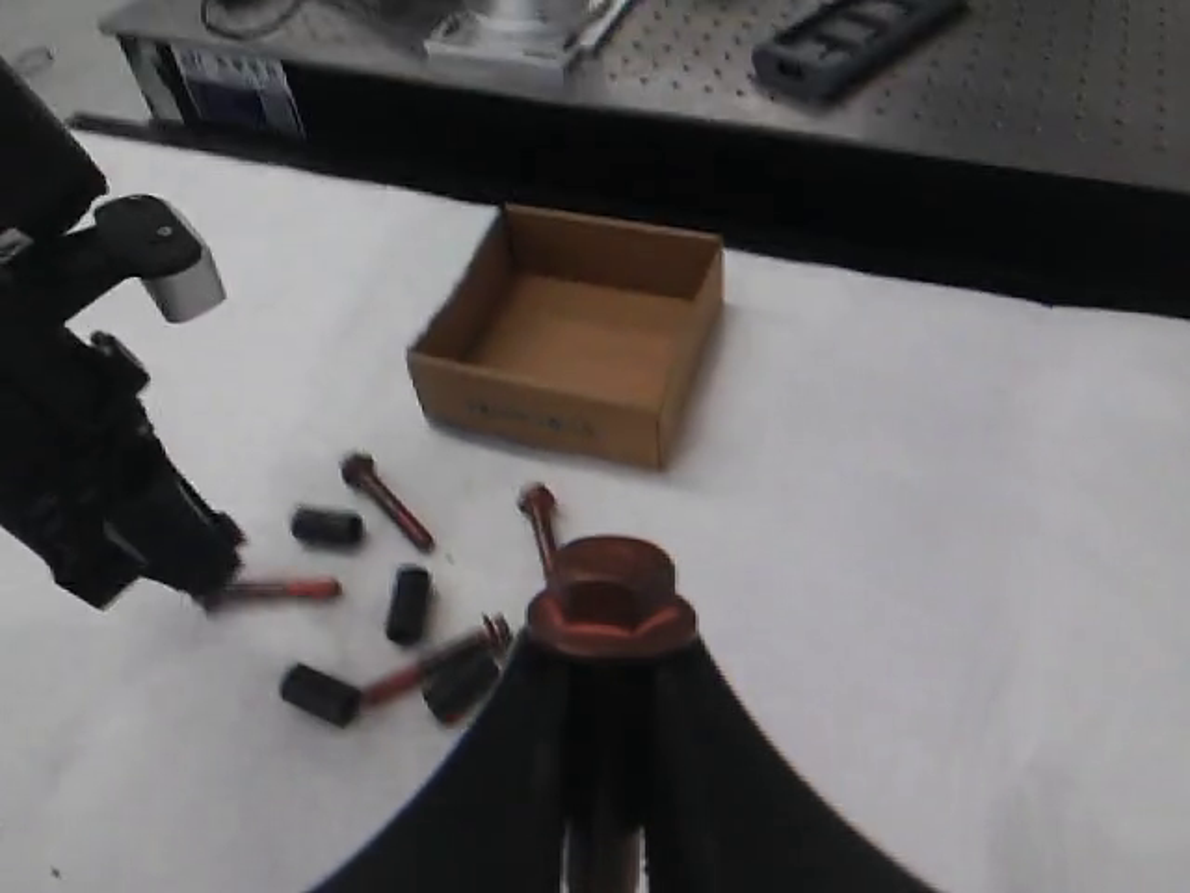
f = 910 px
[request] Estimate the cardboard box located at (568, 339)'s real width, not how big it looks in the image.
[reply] 6.1 inches
